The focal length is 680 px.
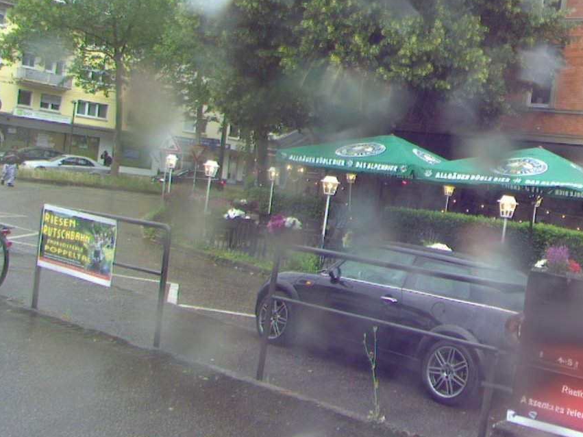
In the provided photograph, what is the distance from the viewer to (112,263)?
22.0 feet

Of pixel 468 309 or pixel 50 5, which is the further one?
pixel 50 5

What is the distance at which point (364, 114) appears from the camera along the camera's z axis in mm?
21157

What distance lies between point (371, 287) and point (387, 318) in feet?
1.50

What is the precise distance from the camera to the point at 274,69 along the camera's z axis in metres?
21.6

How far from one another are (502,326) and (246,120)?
16.6 m

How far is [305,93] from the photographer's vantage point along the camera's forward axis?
19556 millimetres

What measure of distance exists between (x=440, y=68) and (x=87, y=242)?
14291 mm

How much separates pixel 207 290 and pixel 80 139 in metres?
52.3

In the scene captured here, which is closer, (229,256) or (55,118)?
(229,256)

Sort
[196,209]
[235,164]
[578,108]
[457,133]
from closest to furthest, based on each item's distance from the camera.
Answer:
1. [196,209]
2. [578,108]
3. [457,133]
4. [235,164]

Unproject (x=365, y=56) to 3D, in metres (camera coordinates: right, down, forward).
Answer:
(1.99, -4.18, 18.13)

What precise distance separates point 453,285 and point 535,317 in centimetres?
113

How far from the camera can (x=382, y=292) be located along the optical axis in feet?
23.2

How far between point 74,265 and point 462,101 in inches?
612

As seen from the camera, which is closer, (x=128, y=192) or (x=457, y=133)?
(x=457, y=133)

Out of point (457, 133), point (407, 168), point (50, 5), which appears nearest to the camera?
point (407, 168)

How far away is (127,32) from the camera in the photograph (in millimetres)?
39292

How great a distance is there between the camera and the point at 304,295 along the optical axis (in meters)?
7.80

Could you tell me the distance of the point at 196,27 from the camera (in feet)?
69.7

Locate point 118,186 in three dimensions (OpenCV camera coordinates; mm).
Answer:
(-8829, -1635, 38611)

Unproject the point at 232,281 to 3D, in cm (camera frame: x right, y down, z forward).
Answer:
(-107, 116, 1359)

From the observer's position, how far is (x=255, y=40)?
20.5 m
